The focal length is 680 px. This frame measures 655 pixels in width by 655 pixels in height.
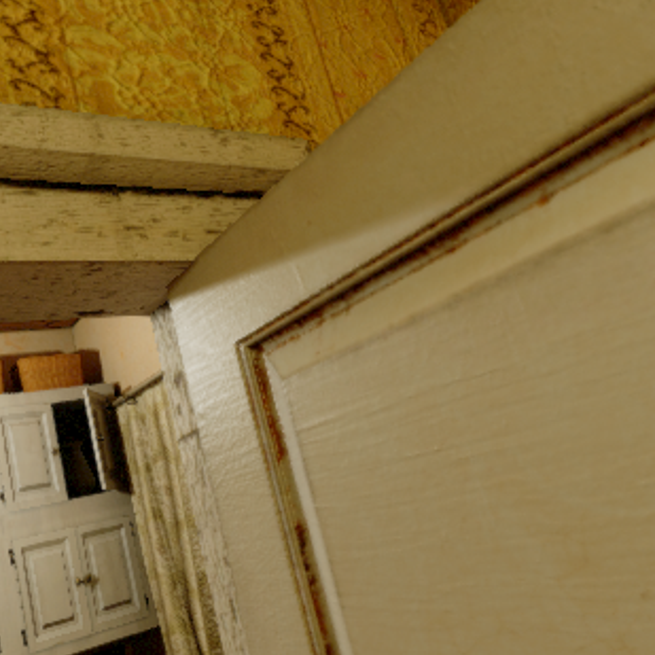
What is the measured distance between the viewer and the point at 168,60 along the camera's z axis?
1.09 metres

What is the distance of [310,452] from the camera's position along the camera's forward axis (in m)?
0.78

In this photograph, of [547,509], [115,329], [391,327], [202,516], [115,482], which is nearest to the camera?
[547,509]

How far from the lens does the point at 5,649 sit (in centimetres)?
244

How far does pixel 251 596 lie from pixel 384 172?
0.57 m

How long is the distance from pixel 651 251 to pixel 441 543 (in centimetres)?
31

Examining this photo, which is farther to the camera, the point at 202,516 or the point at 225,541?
the point at 202,516

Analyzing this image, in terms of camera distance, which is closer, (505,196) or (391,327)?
(505,196)

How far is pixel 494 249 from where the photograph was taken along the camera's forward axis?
61cm

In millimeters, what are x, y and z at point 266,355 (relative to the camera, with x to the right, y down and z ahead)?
(-84, 36, 865)

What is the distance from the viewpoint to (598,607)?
1.78ft

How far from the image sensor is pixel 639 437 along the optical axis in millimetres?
518

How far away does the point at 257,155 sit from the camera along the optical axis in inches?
40.5

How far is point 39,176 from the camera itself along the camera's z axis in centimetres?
82

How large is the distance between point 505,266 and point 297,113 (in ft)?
2.49

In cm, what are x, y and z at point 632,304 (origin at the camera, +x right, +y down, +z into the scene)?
(21, -1, 52)

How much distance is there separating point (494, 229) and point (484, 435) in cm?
18

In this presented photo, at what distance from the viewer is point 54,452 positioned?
9.17 feet

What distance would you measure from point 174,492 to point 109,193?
1.87 meters

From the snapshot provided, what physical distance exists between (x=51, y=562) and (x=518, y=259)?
2.65m

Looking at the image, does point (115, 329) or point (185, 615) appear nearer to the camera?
point (185, 615)

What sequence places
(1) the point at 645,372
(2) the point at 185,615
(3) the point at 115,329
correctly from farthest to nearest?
(3) the point at 115,329 → (2) the point at 185,615 → (1) the point at 645,372

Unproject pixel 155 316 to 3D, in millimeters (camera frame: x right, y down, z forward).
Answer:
(-292, -17, 1105)
